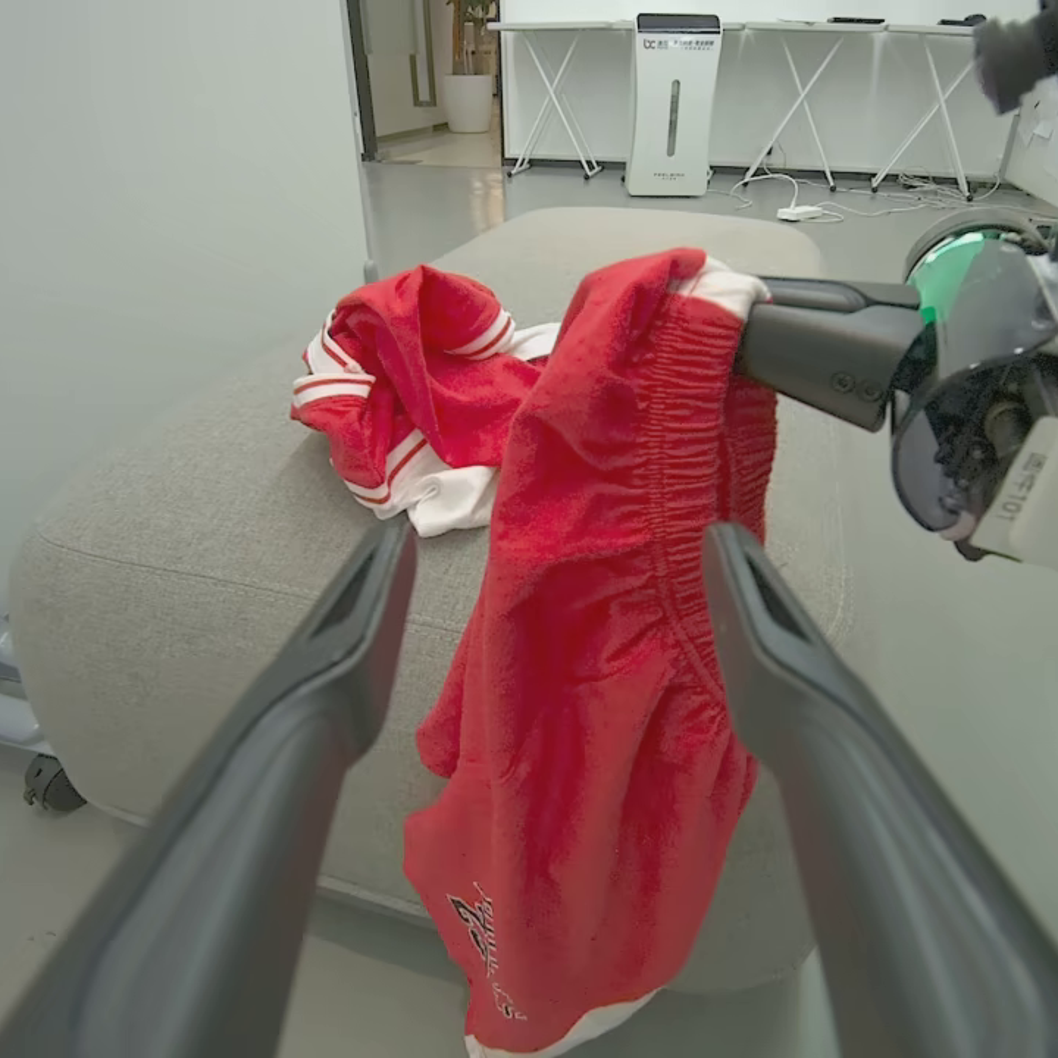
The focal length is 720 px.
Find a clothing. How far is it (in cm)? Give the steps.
Position in the image: (410, 391)
Opposite edges: (370, 508), (454, 274)
Size in pixels = √((454 − 370)² + (508 − 274)²) = 249 px
True size ≈ 13.6 cm
Depth = focal length × true size / size in pixels = 720 × 13.6 / 249 = 39.3 cm
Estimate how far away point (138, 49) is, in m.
0.810
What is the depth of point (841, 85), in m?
3.202
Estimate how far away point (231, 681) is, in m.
0.398
